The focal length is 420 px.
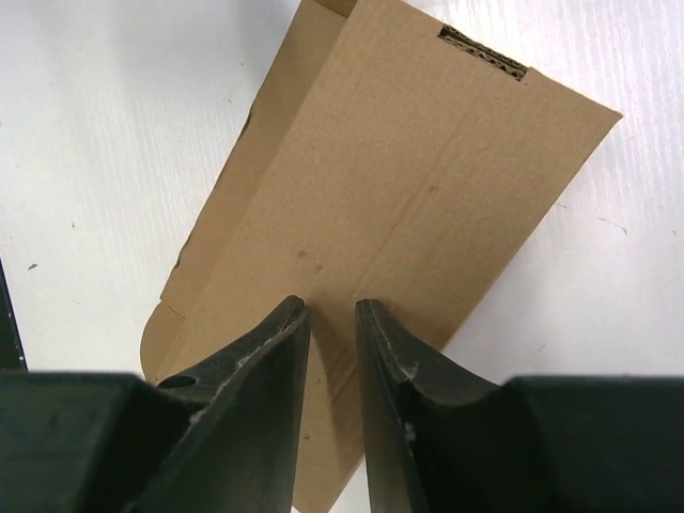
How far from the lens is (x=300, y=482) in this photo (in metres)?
0.18

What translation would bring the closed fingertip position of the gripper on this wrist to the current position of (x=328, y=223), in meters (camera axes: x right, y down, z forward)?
(-0.001, -0.030, 0.007)

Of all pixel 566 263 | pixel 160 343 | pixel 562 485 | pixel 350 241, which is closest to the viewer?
pixel 562 485

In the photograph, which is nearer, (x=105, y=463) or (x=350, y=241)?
(x=105, y=463)

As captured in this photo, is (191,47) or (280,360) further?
(191,47)

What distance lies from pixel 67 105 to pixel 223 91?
10.6 centimetres

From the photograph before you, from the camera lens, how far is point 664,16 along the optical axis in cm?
15.7

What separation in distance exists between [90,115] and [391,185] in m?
0.20

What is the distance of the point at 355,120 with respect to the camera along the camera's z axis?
0.483ft

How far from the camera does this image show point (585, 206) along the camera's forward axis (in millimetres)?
175

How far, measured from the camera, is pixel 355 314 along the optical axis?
15.4 centimetres

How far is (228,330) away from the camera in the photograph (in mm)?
176

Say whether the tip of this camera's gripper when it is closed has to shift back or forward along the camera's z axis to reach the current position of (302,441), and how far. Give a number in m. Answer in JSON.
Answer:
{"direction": "forward", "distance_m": 0.026}

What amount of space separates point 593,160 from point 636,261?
0.04 meters

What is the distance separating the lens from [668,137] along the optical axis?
162mm

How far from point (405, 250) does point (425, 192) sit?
0.069 feet

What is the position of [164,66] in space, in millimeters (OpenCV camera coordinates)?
(-93, -100, 224)

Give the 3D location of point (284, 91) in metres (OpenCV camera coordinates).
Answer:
(-0.026, -0.079, 0.205)

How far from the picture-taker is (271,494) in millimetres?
84

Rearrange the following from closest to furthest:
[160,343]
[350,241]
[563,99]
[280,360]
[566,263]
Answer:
1. [280,360]
2. [563,99]
3. [350,241]
4. [566,263]
5. [160,343]

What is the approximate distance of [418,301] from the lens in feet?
0.50

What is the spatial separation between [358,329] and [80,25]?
0.770ft

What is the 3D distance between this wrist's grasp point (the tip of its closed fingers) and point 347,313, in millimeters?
13

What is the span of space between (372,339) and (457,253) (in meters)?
0.06

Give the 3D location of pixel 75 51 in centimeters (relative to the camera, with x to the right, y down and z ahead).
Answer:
(-15.1, -11.6, 24.1)

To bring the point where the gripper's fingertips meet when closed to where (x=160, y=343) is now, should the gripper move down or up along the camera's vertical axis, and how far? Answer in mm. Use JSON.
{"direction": "down", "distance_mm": 34}
